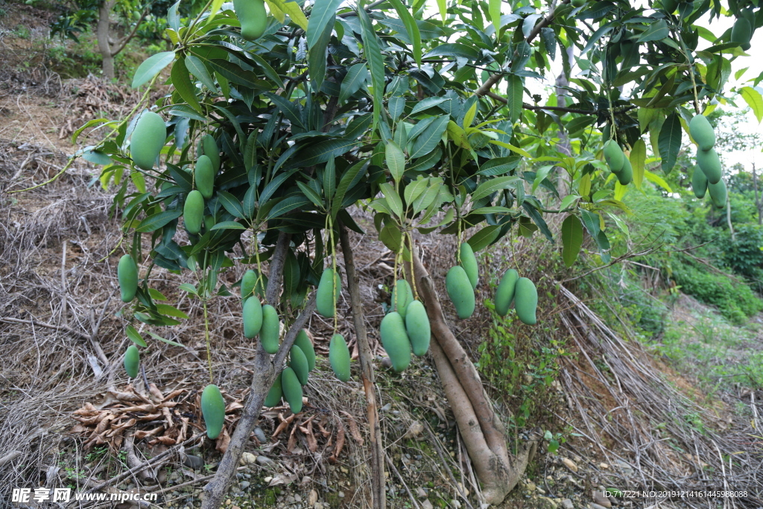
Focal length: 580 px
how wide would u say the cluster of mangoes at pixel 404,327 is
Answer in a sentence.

I'd estimate 3.8in.

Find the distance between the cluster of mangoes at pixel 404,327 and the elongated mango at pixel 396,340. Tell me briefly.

Just about 1.3in.

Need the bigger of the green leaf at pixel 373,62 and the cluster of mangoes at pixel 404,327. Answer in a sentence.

It's the green leaf.

